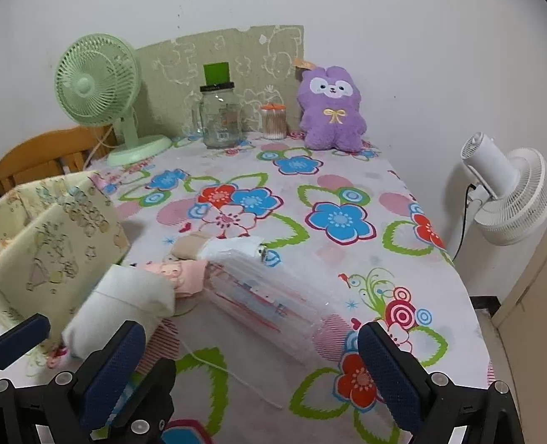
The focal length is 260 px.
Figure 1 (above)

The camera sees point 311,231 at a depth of 27.2 centimeters.
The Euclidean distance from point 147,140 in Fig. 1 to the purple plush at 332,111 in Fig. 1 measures 44.7 centimeters.
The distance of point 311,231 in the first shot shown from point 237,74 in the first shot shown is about 49.3 centimeters.
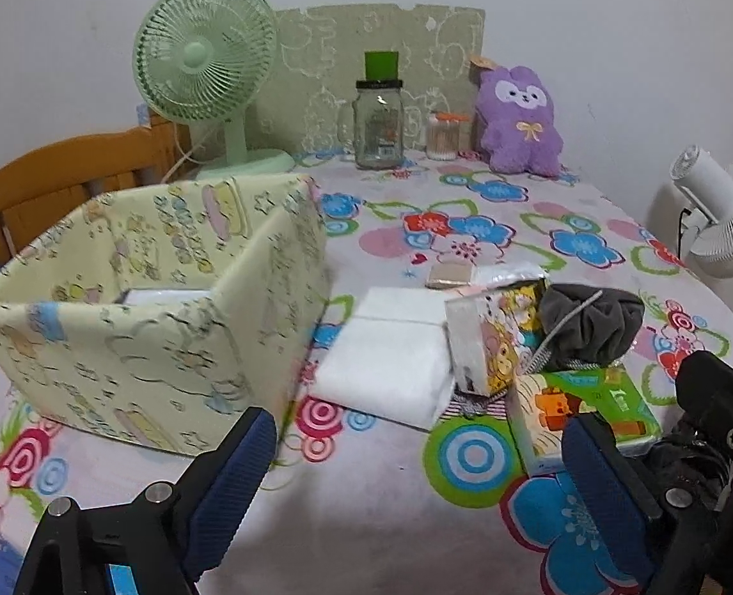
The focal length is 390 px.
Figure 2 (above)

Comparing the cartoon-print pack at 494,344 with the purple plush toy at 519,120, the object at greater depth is the purple plush toy.
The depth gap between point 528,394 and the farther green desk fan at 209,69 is 24.8 centimeters.
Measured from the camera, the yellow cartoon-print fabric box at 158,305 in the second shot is 12.8 centimeters away.
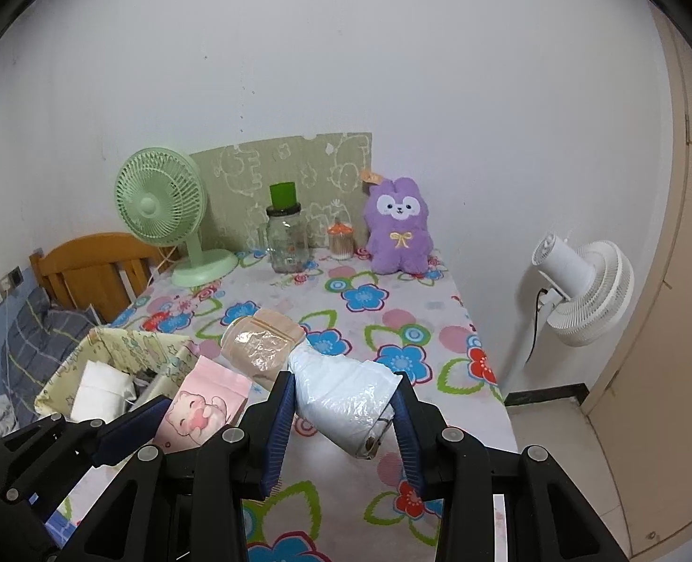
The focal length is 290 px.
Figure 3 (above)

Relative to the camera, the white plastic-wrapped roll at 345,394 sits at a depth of 10.4 centimeters.
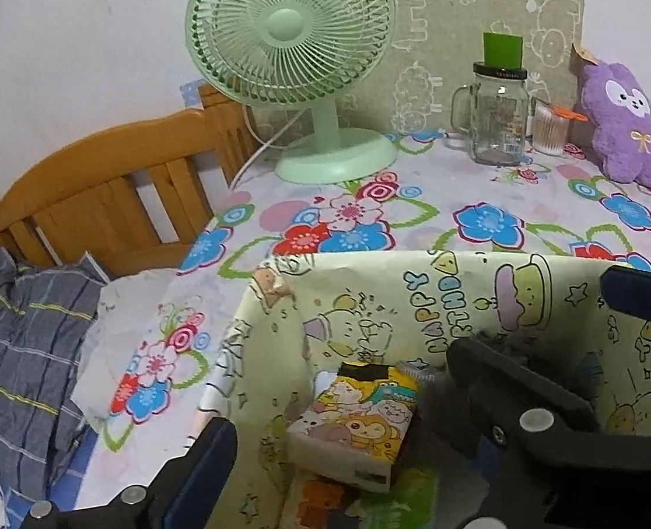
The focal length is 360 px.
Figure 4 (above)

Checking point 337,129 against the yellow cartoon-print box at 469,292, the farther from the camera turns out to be point 337,129.
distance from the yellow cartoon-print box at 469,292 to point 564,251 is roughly 20.5 centimeters
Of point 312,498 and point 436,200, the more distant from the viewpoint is point 436,200.
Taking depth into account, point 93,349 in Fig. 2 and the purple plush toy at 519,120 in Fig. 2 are 61.5 centimeters apart.
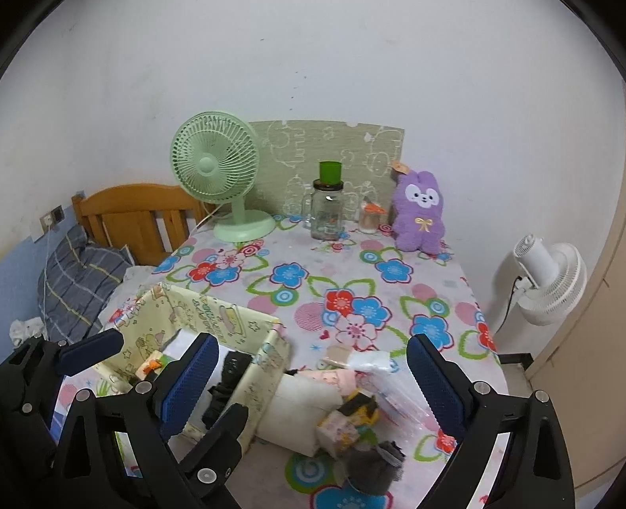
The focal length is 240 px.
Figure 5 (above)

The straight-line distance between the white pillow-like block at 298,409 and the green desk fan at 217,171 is 45.2 centimeters.
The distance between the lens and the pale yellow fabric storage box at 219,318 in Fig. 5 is 28.0 centimeters.
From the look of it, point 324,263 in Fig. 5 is 51.7 centimeters from the camera.
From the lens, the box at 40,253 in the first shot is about 13.2 centimeters away.
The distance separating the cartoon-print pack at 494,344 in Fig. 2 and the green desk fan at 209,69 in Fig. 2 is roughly 48.8 centimeters.
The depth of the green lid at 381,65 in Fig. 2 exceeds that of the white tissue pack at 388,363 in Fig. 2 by 30.4 centimeters.
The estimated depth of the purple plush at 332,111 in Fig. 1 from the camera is 47.2 centimeters.
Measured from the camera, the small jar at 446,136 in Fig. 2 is 61.1 centimeters away.
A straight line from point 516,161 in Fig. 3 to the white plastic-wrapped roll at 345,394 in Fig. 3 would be 73.2 centimeters long.
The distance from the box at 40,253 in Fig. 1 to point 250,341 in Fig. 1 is 17.4 centimeters.
